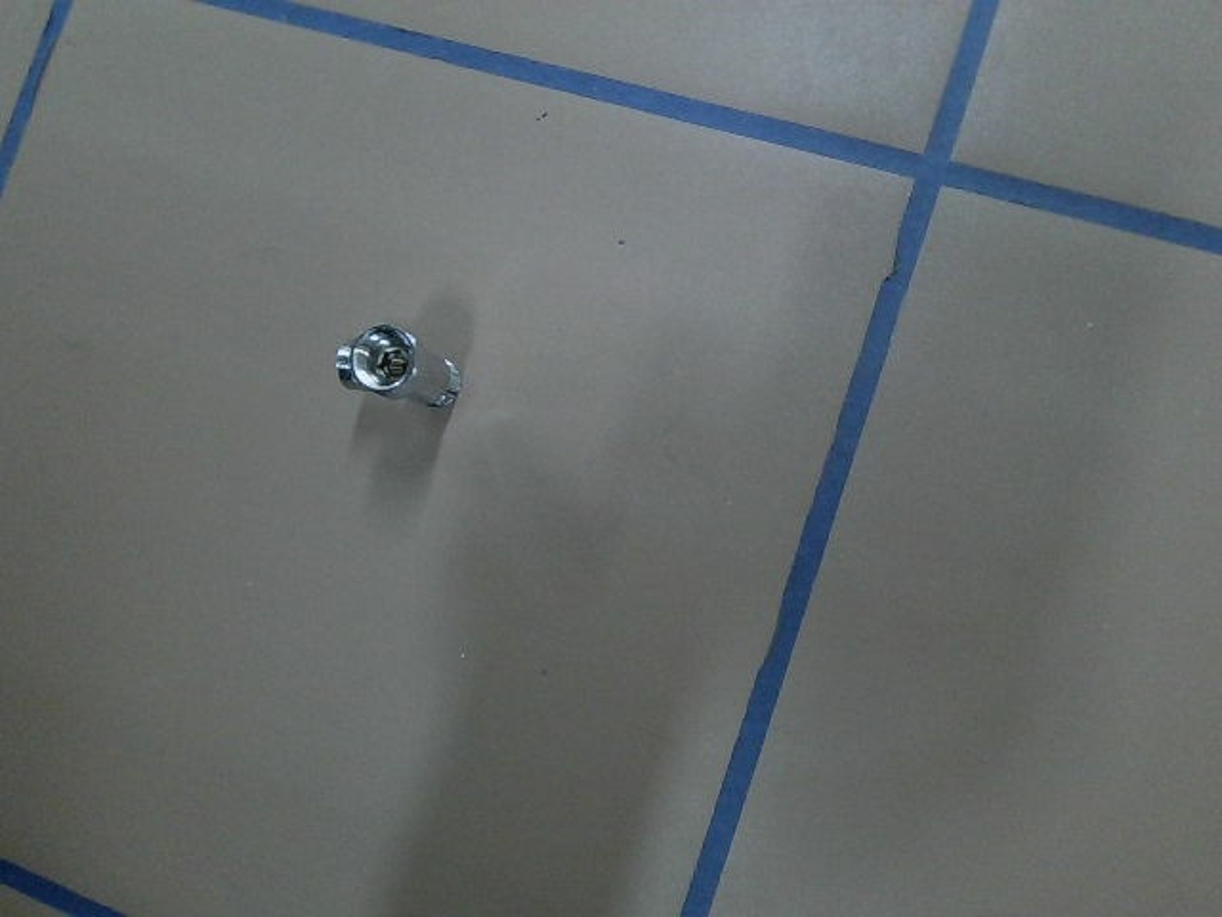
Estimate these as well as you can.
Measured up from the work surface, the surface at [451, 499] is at 0 centimeters.
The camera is 35 centimeters above the work surface.
